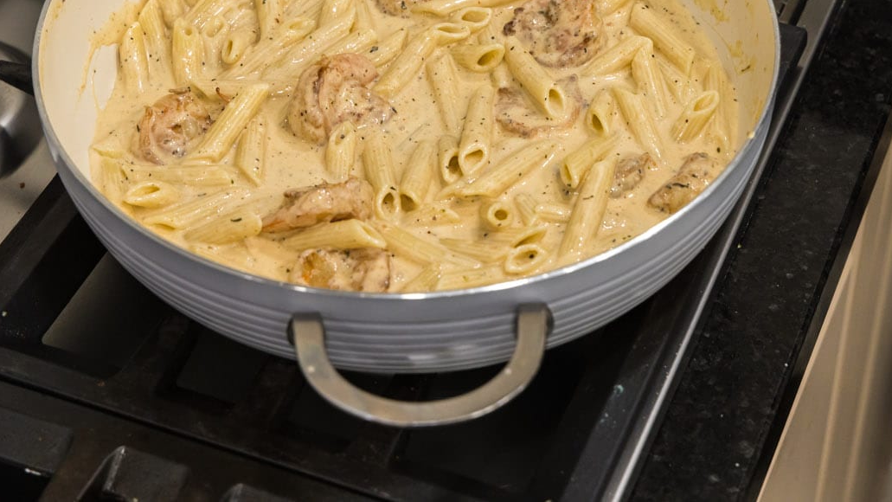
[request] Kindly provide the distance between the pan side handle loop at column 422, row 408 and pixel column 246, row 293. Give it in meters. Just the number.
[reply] 0.072
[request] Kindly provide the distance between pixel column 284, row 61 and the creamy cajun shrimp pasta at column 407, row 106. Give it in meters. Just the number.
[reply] 0.056
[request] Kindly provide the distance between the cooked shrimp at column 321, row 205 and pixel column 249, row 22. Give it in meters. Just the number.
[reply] 0.141
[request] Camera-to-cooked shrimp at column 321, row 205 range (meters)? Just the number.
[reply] 0.745
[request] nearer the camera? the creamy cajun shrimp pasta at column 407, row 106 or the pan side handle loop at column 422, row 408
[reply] pan side handle loop
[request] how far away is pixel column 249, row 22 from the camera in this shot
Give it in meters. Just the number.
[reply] 0.861
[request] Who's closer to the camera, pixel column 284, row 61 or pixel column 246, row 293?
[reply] pixel column 246, row 293
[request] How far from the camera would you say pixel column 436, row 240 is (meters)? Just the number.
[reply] 0.758
